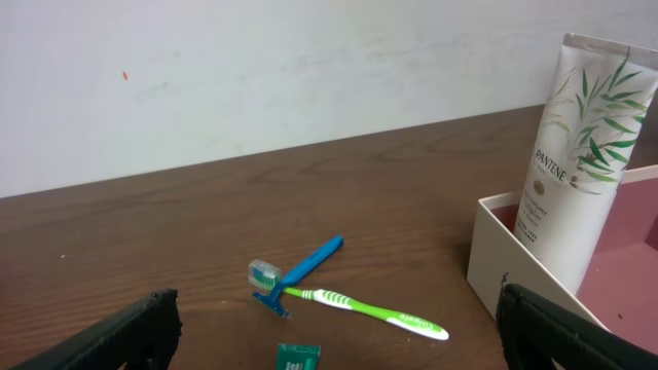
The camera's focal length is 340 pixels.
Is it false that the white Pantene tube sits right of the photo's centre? no
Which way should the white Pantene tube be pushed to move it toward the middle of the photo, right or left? left
